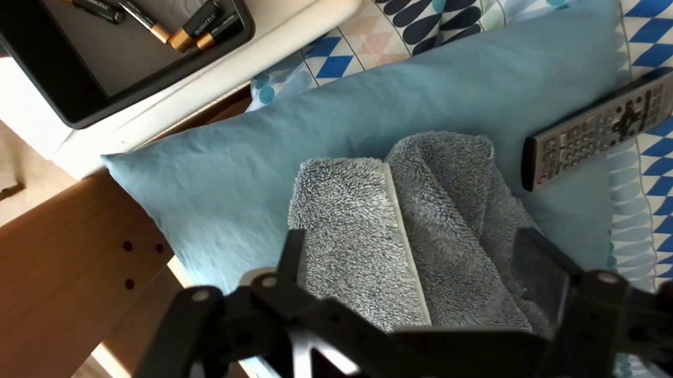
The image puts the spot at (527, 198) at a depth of 13 inches.
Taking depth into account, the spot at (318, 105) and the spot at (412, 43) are 5 inches apart.
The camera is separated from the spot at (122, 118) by 15 inches.
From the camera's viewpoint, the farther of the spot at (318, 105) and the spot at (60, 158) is the spot at (60, 158).
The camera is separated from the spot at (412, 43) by 14 inches.
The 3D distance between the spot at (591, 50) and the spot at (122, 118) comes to 17 inches.
